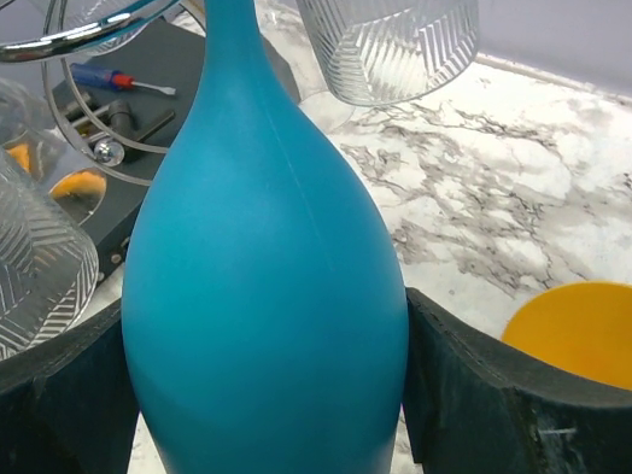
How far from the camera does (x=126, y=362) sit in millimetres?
113

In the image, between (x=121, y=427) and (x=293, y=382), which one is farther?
(x=121, y=427)

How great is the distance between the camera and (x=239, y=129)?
0.085 meters

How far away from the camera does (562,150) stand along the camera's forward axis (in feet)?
1.432

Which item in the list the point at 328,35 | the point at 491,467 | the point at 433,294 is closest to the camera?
the point at 491,467

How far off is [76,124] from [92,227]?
14.1 centimetres

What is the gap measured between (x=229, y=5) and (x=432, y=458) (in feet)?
0.354

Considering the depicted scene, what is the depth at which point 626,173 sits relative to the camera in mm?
410

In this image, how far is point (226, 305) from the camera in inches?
3.30

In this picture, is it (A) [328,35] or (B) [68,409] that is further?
(A) [328,35]

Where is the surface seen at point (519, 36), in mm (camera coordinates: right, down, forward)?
(210, -207, 493)

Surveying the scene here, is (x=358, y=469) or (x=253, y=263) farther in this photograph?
(x=358, y=469)

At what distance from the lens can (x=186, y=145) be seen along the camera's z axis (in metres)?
0.090

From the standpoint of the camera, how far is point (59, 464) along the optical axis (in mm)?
83

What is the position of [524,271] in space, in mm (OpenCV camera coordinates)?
(167, 28, 384)

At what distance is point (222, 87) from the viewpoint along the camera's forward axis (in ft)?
0.281

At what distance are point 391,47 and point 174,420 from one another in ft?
0.476

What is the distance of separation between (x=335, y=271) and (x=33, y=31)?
0.728 m

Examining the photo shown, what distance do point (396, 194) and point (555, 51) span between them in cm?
22.1

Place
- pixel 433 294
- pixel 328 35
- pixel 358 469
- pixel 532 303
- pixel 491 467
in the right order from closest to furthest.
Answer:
pixel 491 467, pixel 358 469, pixel 328 35, pixel 532 303, pixel 433 294

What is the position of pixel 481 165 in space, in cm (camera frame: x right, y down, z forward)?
(15.5, -6.7, 44.8)

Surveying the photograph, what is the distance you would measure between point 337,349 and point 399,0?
0.128 metres

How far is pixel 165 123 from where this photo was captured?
498 millimetres
